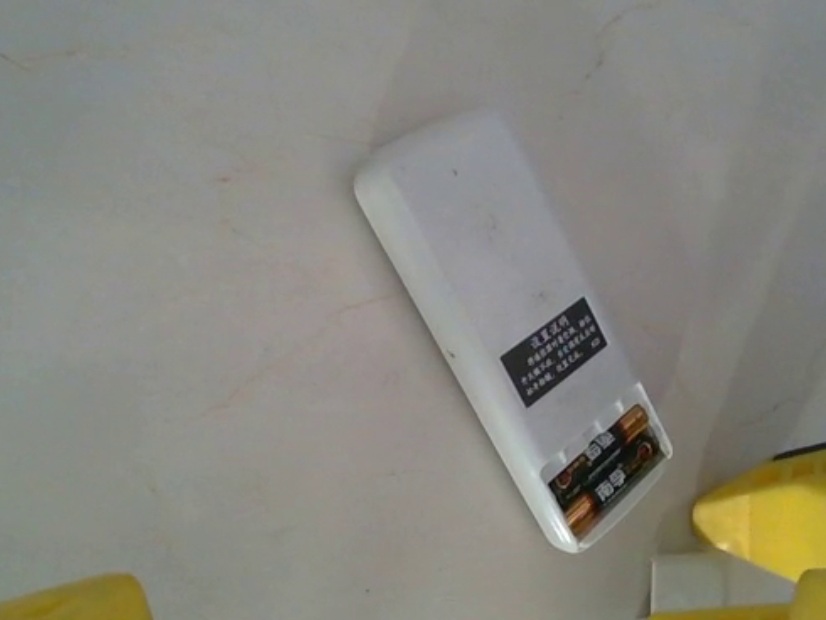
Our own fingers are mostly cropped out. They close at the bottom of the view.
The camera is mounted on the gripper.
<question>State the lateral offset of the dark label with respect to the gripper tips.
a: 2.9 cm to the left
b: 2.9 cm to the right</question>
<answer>b: 2.9 cm to the right</answer>
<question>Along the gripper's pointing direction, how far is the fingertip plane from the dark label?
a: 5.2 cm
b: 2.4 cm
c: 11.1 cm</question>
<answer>c: 11.1 cm</answer>
